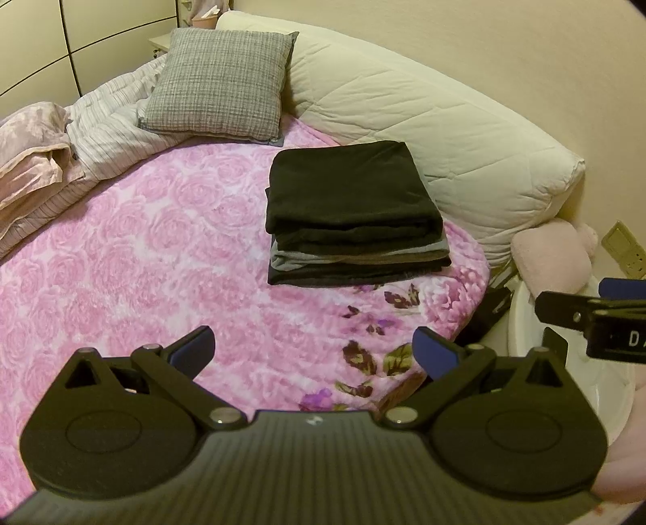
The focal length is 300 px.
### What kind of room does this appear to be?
It appears to be a bedroom.

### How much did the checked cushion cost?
Can't tell from the photo

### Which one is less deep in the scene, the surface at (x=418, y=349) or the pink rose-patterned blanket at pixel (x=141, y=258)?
the surface at (x=418, y=349)

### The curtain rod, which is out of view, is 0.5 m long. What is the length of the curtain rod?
The curtain rod is 0.5 m long.

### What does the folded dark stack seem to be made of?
Fabric

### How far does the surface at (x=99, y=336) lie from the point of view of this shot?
~44.7 cm

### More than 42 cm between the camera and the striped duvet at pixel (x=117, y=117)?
yes

